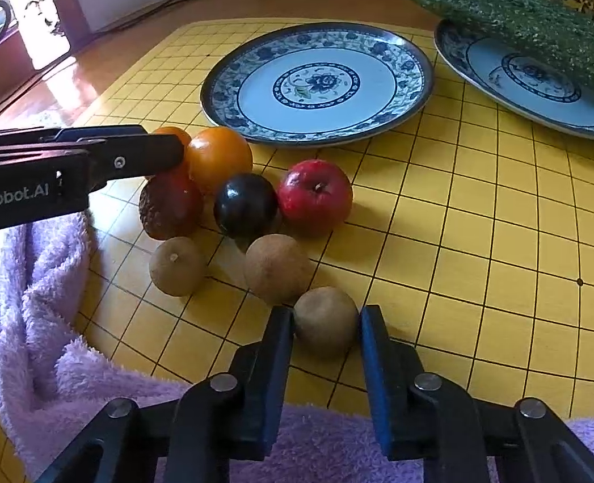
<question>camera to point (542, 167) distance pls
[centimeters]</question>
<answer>Point (542, 167) sits about 15.4 cm away.</answer>
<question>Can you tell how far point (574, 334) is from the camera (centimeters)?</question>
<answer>Its depth is about 10.7 cm.</answer>
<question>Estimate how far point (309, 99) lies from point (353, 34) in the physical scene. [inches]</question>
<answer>Straight line: 3.3 in.</answer>
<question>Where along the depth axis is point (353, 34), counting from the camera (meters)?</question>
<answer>Around 0.231 m.</answer>
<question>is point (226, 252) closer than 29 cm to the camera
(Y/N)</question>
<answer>Y.</answer>
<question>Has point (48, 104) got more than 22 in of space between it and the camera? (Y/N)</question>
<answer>N.</answer>
